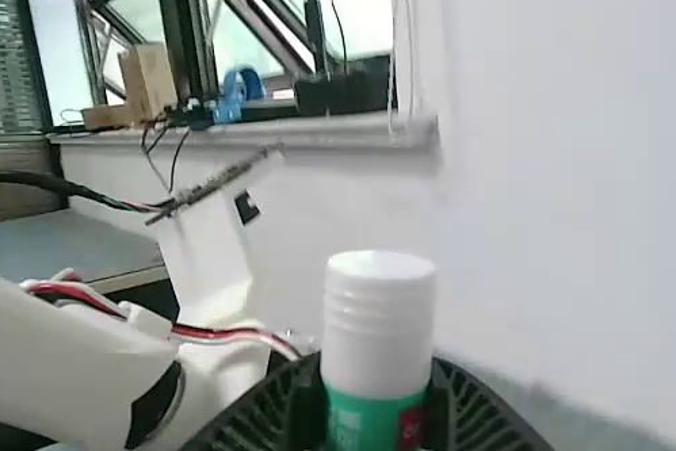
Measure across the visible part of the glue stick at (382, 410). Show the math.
Real size ≈ 1.9 cm
Opposite edges: (326, 408), (422, 412)
Apparent size = √((422 - 326)² + (412 - 408)²) = 96 px
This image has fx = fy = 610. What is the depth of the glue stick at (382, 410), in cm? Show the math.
Distance = focal length × real size / apparent size = 610 × 1.9 / 96 = 12.1 cm
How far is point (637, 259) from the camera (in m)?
0.519
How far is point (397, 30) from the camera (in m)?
0.646
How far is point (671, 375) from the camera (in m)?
0.530
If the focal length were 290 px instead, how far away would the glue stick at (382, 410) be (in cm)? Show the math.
Distance = focal length × real size / apparent size = 290 × 1.9 / 96 = 5.7 cm
